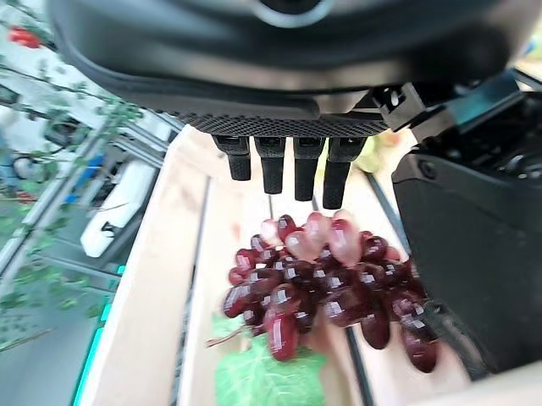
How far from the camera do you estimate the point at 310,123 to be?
7.9cm

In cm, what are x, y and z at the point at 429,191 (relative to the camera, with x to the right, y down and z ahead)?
(3.4, -0.5, 6.1)

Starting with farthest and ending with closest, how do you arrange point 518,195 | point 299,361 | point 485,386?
point 299,361, point 485,386, point 518,195

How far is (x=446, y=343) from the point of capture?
0.283 ft

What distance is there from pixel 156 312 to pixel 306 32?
0.760 ft

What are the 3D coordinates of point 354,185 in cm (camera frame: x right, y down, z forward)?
(6.9, -2.8, 26.1)

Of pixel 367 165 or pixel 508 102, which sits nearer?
pixel 508 102

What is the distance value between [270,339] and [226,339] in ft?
0.22

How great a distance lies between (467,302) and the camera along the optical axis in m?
0.07

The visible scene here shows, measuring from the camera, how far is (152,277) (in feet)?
0.75

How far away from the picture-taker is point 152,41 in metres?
0.04

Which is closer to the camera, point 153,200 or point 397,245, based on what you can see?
point 397,245

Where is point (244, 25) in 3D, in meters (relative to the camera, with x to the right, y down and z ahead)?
(-0.007, -0.031, 0.043)

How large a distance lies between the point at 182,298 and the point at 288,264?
10.7 cm

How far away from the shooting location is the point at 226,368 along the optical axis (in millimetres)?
209

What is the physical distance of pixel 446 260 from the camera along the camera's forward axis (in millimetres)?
67

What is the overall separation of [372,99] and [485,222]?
36 mm

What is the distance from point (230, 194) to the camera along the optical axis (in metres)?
0.38

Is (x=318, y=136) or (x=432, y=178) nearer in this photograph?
(x=432, y=178)

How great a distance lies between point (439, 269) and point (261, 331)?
17.2 centimetres

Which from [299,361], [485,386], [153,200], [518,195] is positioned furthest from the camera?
[153,200]

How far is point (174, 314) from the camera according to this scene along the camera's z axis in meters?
0.22

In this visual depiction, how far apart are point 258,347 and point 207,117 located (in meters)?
0.19
